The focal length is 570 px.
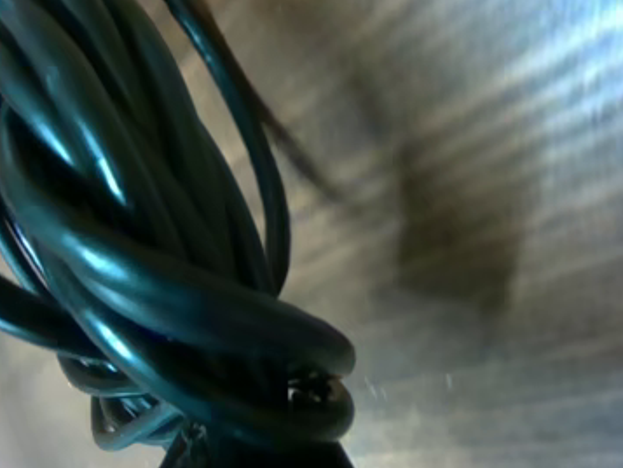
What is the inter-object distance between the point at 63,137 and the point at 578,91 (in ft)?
0.228

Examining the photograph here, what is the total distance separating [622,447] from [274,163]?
0.078 m

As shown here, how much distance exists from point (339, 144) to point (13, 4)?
5.9 cm

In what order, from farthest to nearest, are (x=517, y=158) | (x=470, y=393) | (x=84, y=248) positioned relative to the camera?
(x=470, y=393), (x=517, y=158), (x=84, y=248)

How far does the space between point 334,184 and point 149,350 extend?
0.176ft

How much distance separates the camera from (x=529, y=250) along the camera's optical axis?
0.300 ft

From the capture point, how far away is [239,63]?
4.53 inches

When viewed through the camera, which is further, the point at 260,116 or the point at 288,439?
the point at 260,116

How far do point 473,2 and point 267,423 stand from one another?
65mm

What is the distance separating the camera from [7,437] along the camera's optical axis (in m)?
0.356

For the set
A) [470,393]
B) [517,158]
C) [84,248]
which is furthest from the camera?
[470,393]

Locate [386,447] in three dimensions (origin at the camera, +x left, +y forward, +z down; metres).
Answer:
(-0.017, 0.130, 0.048)

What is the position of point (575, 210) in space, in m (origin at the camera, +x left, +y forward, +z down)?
(-0.038, 0.085, -0.004)

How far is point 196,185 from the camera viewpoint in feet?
0.271

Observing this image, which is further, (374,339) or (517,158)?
(374,339)

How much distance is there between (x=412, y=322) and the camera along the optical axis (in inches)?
4.39

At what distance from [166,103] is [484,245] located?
0.184ft

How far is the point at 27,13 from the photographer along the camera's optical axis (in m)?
0.077

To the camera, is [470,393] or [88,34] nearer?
[88,34]

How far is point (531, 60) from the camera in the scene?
0.081 meters

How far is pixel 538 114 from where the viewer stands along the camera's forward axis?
83mm

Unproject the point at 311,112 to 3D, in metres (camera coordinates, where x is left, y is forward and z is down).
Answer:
(0.000, 0.108, -0.023)

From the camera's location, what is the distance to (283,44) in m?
0.107
